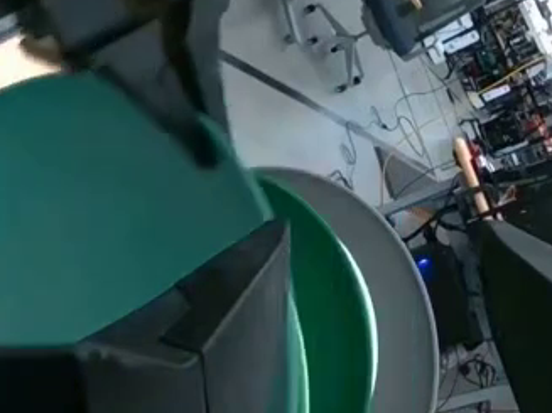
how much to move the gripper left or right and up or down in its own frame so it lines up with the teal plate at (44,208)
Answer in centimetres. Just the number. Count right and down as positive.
-13.4, 5.2
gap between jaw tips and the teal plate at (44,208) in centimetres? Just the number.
18.1
